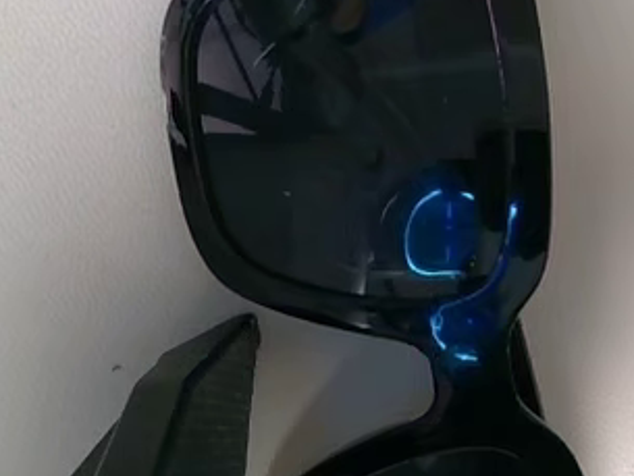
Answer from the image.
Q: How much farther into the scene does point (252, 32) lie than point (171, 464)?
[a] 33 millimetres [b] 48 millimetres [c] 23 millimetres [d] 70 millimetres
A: a
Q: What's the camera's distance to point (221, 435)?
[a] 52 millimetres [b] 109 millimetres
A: b
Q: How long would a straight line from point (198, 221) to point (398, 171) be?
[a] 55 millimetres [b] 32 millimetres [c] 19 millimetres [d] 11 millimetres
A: b
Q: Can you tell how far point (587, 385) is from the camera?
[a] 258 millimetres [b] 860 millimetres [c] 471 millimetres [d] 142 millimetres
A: d
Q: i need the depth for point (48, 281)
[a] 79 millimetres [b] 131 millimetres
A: b
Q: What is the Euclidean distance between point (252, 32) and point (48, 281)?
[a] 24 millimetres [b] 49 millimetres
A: b
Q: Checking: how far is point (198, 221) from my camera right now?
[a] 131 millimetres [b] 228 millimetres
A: a
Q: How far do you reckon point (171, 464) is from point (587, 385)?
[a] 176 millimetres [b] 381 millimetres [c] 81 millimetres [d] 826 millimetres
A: c
